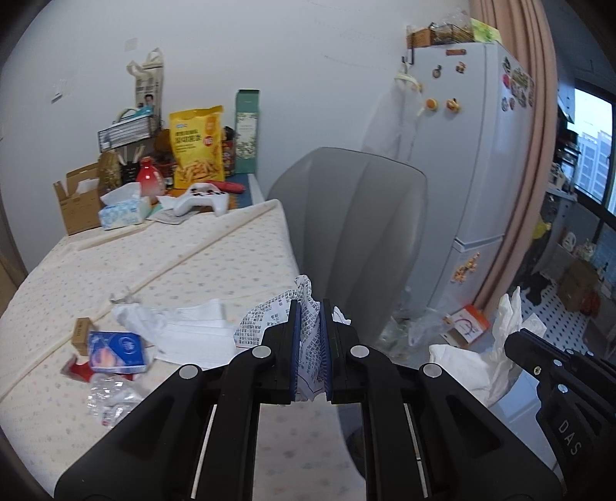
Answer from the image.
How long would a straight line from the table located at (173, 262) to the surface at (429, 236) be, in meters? Roughly 1.032 meters.
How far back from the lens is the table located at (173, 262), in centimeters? I'd say 37.5 centimeters.
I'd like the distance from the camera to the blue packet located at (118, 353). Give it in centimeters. That's 18.5 centimeters.
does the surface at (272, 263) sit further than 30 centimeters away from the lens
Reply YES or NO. YES.
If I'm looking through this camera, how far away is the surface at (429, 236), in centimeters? Around 101.0 centimeters.
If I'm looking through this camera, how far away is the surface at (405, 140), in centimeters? The camera is 100.6 centimeters from the surface at (405, 140).
